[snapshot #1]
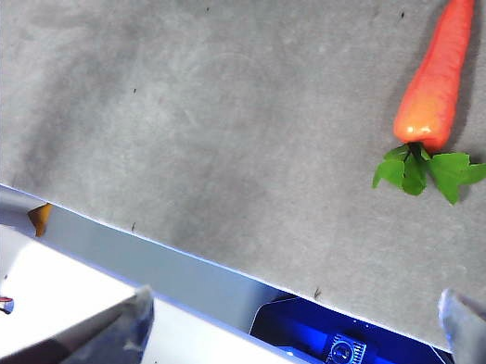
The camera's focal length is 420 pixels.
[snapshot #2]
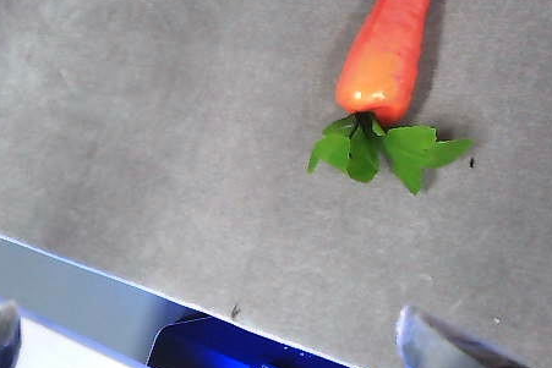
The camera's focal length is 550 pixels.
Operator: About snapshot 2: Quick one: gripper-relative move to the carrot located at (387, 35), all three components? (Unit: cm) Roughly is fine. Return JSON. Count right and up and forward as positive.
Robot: {"right_cm": 10, "up_cm": 5, "forward_cm": 21}
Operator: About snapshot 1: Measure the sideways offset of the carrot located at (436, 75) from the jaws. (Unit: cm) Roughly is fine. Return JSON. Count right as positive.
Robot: {"right_cm": 10}
